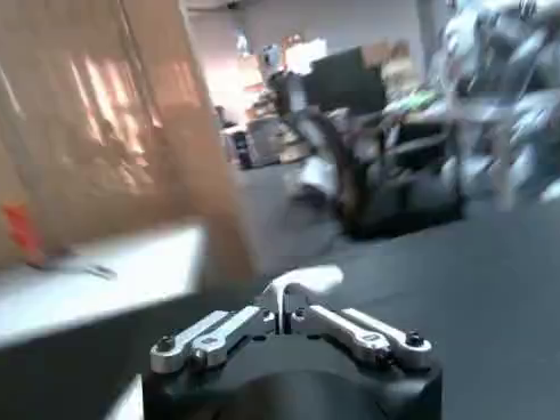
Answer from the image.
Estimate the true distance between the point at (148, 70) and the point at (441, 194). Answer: Around 1393 millimeters, point to point.
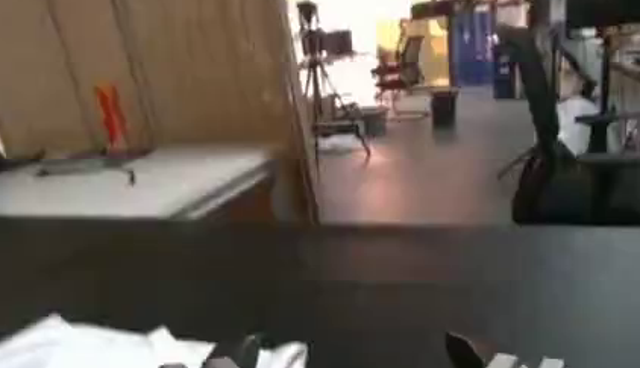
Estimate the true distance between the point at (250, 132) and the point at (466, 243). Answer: Around 1054 millimeters, point to point.
